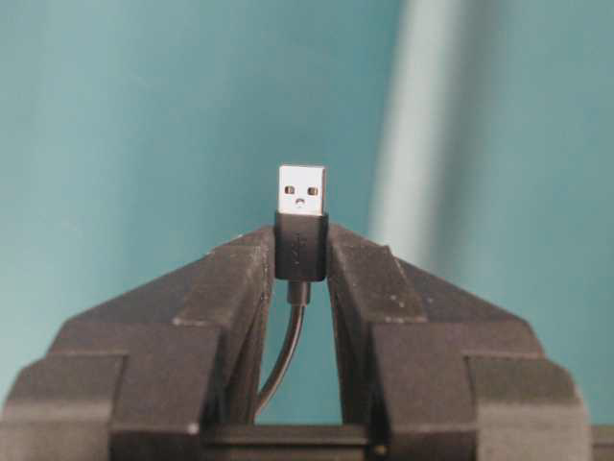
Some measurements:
### Tell me the distance between the surface at x=300, y=224 and the surface at x=314, y=267. Answer in cm. Write numbers in words.
One centimetre.

### distance from camera to the USB at x=300, y=219? Answer in cm. Write numbers in words.
Sixteen centimetres.

### I want to know how far the surface at x=300, y=224 is from the camera. Answer in cm. Write numbers in words.
Sixteen centimetres.

### Work out how far the surface at x=314, y=267 is from the camera's viewpoint. Answer in cm. Write numbers in words.
Sixteen centimetres.

